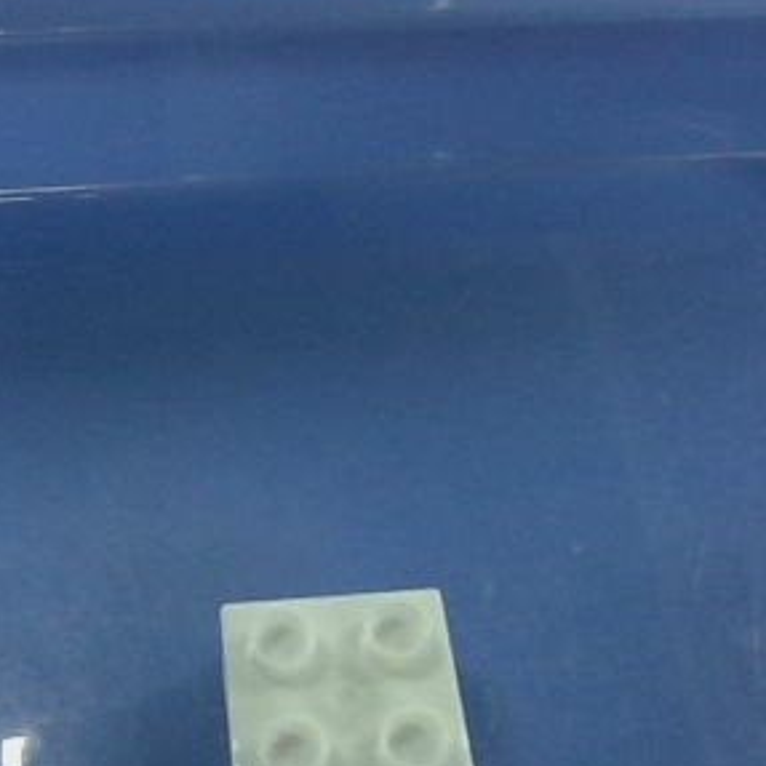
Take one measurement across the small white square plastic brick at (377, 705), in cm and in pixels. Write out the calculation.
Actual size ≈ 3.1 cm
Opposite edges: (227, 716), (459, 700)
Size in the image = √((459 − 227)² + (716 − 700)²) = 233 px
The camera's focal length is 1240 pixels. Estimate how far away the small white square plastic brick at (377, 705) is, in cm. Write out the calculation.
Distance from the camera = focal length × actual size / size in the image = 1240 × 3.1 / 233 = 16.5 cm
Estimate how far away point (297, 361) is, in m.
0.227
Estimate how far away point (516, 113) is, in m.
0.248
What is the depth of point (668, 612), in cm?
20.1
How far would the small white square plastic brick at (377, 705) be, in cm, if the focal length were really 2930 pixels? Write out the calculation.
Distance from the camera = focal length × actual size / size in the image = 2930 × 3.1 / 233 = 39.0 cm
